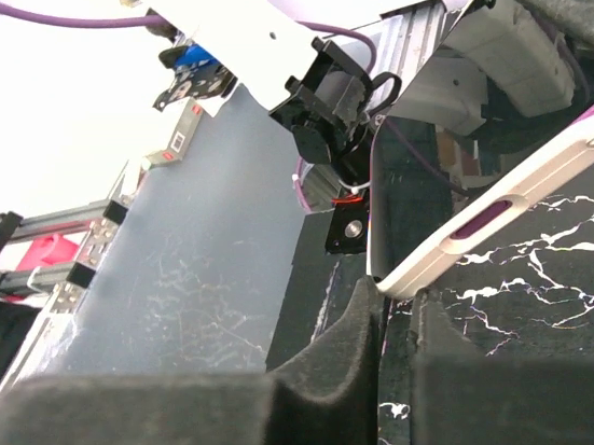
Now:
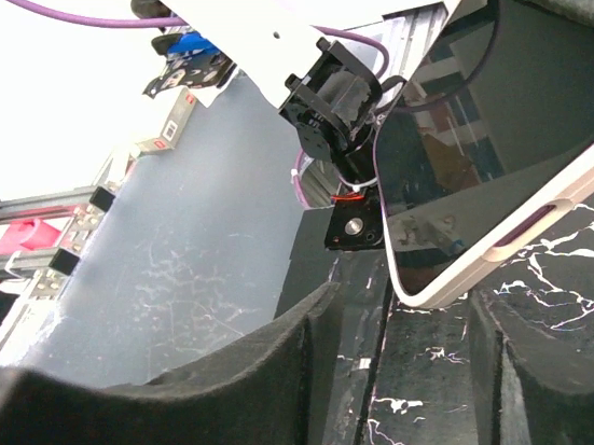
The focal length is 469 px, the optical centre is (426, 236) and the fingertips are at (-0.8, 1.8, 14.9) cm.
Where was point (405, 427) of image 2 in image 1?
[407, 432]
